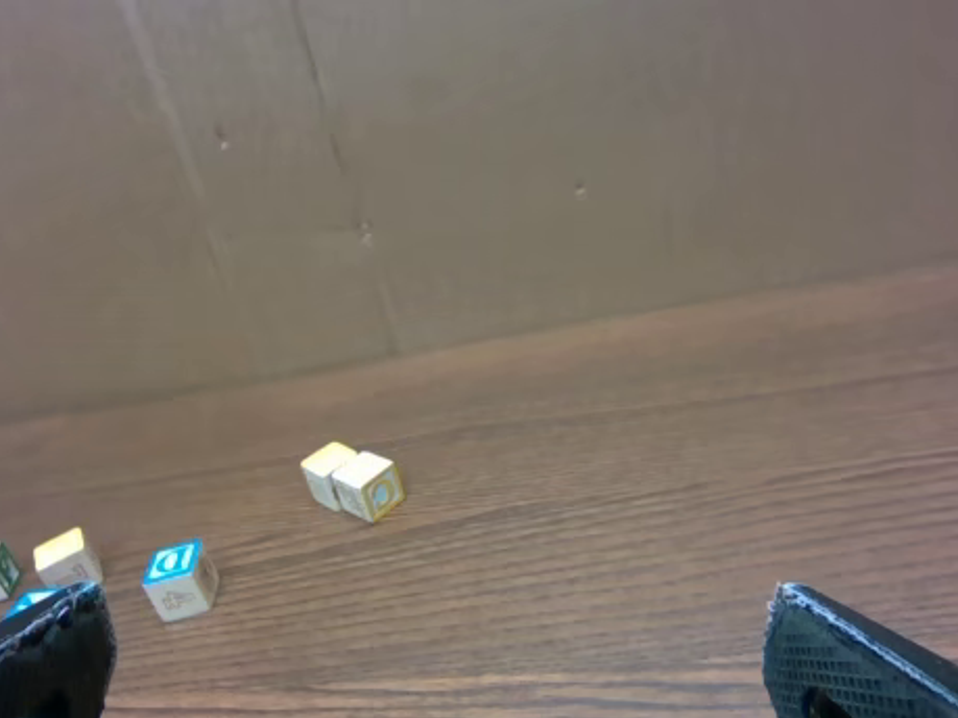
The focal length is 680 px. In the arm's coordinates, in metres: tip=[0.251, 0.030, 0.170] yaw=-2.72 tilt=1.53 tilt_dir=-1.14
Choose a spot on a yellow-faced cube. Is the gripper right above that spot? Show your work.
Yellow-faced cube: at (368, 483)
Where the gripper would land: below the image
Gap right in the image ≈ -0.083 m
Gap up in the image ≈ 0.270 m
Image right, in the arm's axes = (cos(yaw), sin(yaw)) = (cos(-2.72), sin(-2.72)) = (-0.912, -0.409)
Image up, in the arm's axes = (-sin(yaw), cos(yaw)) = (0.409, -0.912)
Move = gap right × image right + gap up × image up = -0.083 × (-0.912, -0.409) + 0.270 × (0.409, -0.912) = (0.186, -0.212) m
New position = tip + move = (0.251, 0.030) + (0.186, -0.212) = (0.437, -0.182) m
Length of the move = √(0.186² + (-0.212)²) = 0.282 m
Lined up (within 0.02 m)? 0.282 ≥ 0.02, so no
